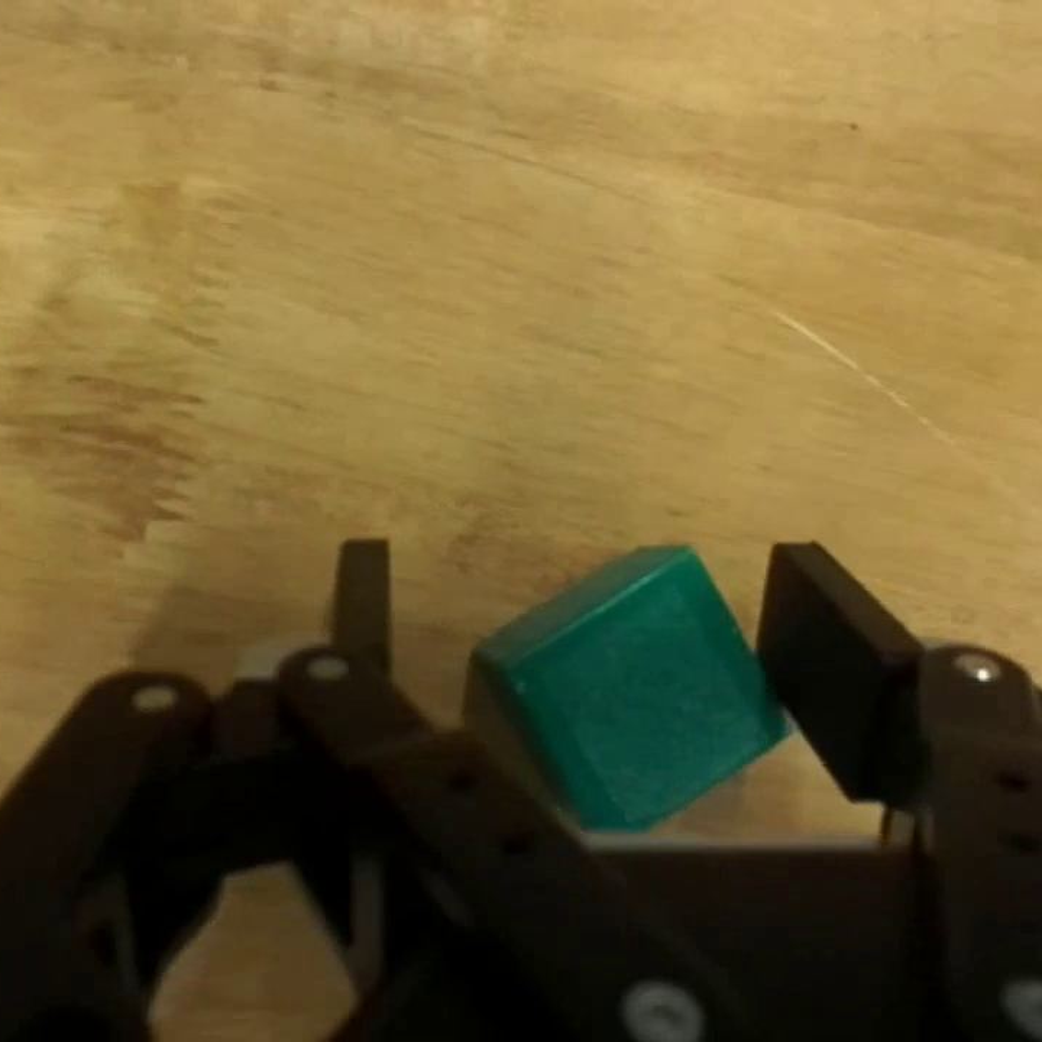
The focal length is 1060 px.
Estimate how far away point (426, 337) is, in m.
0.187
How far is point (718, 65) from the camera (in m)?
0.195
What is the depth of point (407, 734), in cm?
10.4
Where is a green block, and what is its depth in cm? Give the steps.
Position in the image: (650, 702)
Edges: (529, 755), (740, 629)
Span in the image = √((740 - 529)² + (755 - 629)²) = 246 px
Physical span ≈ 3.7 cm
Depth = focal length · physical span / span in the image = 1060 · 3.7 / 246 = 15.9 cm
